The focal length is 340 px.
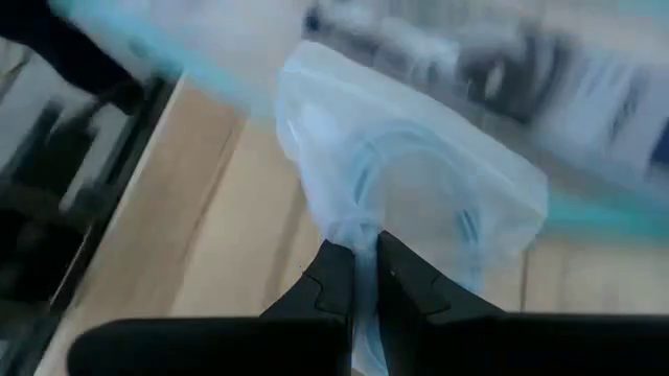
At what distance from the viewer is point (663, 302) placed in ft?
0.381

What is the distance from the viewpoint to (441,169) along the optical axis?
12.8 cm

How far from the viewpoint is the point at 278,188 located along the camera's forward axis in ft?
0.524

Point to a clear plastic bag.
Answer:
(418,210)

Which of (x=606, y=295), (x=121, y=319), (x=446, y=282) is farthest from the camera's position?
(x=121, y=319)

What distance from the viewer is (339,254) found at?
85mm

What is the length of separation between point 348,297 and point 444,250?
0.261ft

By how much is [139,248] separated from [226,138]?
67mm

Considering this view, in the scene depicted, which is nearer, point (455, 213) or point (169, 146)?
point (455, 213)

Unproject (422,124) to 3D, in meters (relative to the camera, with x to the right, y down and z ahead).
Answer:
(0.034, -0.024, 0.128)

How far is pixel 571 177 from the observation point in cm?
12.4

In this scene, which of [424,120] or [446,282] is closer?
[446,282]

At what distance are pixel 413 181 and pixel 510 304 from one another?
5.7 centimetres

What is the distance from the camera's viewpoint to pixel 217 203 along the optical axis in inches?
6.39

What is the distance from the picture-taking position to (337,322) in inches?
1.38

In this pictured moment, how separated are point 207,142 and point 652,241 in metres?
0.195

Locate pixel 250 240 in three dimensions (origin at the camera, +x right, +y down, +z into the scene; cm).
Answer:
(-3.7, 2.3, 15.2)

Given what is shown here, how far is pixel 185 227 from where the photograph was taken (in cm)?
16.1
